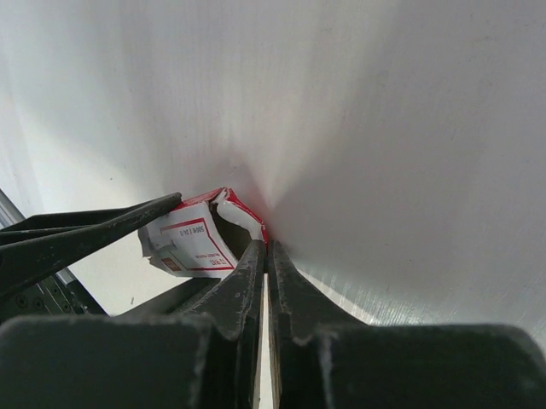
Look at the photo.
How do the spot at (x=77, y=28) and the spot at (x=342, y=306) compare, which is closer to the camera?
The spot at (x=342, y=306).
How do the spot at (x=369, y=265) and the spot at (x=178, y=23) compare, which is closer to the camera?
The spot at (x=369, y=265).
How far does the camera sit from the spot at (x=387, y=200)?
About 4.4 inches.
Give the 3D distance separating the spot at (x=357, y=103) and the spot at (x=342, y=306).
About 3.1 inches.
